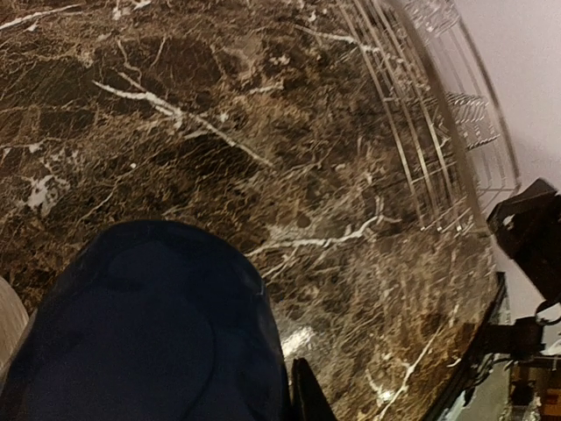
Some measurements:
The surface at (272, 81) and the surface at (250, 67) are 0.027 m apart.
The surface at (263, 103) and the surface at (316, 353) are 0.242 m apart.
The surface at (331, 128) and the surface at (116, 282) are 0.292 m apart.
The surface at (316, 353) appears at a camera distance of 0.265 m.
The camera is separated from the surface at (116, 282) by 0.066 m.
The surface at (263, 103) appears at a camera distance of 0.272 m.
